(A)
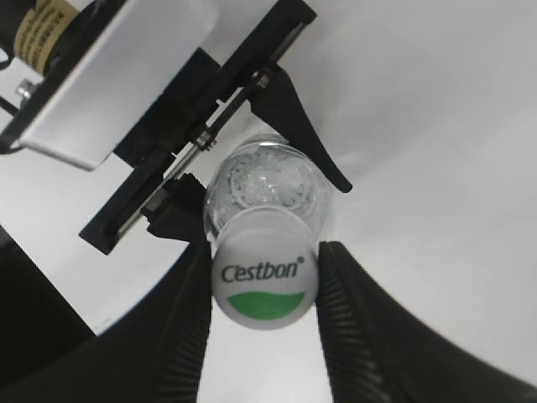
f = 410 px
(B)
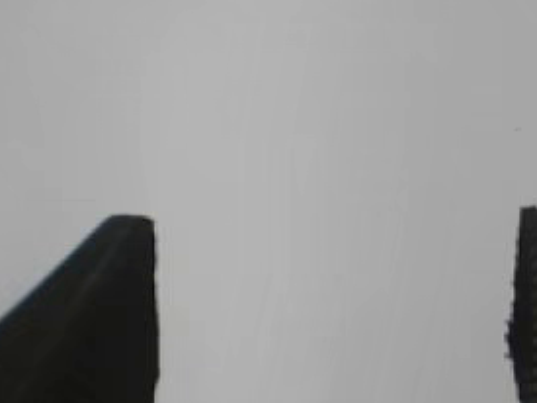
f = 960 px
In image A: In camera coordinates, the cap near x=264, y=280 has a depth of 113 mm.
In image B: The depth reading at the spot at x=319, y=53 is 453 mm.
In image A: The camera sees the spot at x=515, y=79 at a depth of 261 mm.
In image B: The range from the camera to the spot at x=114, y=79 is 448 mm.
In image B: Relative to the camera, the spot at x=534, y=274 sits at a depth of 110 mm.
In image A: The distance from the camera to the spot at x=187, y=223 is 203 mm.
